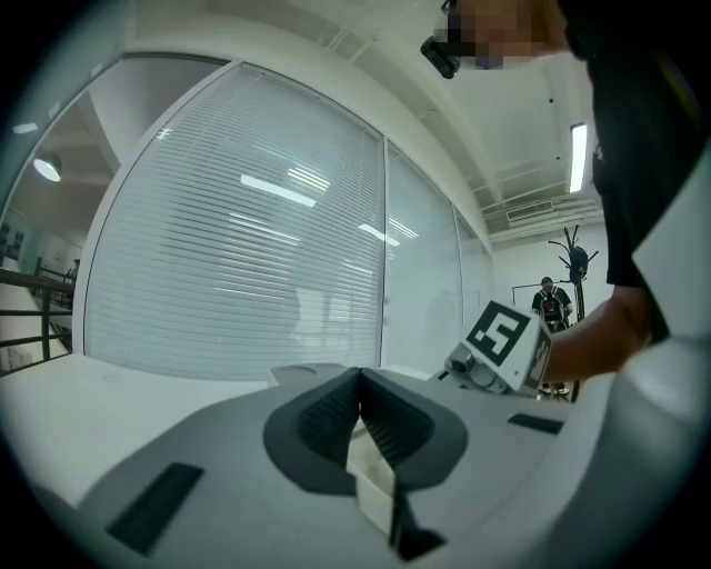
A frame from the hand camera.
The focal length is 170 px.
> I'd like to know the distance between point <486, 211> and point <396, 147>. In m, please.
2.867 m
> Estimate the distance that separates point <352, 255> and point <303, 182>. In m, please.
0.361 m
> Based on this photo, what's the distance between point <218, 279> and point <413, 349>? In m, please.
0.946 m
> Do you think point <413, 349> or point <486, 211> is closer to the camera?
point <413, 349>
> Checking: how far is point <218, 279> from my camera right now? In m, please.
0.406 m
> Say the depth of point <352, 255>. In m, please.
0.706 m
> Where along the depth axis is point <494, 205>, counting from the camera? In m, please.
2.388 m
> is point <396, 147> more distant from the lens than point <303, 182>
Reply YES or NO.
YES
